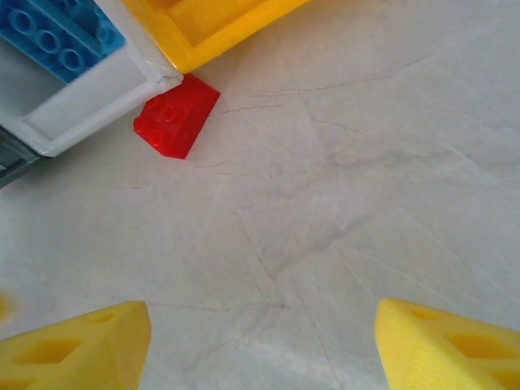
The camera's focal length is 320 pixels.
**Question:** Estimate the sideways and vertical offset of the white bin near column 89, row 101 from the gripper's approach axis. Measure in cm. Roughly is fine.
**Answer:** left: 10 / up: 4

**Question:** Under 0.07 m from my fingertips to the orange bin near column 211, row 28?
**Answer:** no

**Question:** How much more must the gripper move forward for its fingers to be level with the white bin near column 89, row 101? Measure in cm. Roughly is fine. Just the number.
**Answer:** 13

